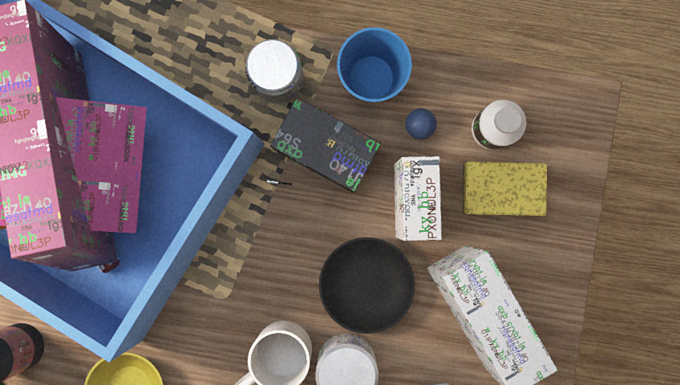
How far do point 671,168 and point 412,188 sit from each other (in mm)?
1168

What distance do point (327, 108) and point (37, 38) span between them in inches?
14.83

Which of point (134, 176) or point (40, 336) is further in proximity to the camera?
point (40, 336)

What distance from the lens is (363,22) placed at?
80.53 inches

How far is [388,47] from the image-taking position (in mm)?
1165

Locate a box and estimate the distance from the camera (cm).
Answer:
(418, 198), 105.7 cm

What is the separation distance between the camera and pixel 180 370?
1.217m

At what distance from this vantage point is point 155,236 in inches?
47.93

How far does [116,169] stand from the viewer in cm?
107.3

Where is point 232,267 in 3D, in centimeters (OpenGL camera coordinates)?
(-13.9, -9.7, -121.9)

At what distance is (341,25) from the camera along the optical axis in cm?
204.5

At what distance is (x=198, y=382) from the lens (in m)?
1.216

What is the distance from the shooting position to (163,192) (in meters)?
1.219

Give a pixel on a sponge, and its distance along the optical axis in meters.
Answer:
(504, 188), 1.192 meters

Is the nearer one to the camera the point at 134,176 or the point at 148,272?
the point at 134,176

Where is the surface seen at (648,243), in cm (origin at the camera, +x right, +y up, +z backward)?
(66.2, -10.9, -203.4)

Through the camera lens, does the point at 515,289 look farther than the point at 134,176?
Yes

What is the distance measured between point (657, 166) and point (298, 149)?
45.23 inches

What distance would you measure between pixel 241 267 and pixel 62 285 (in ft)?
0.746
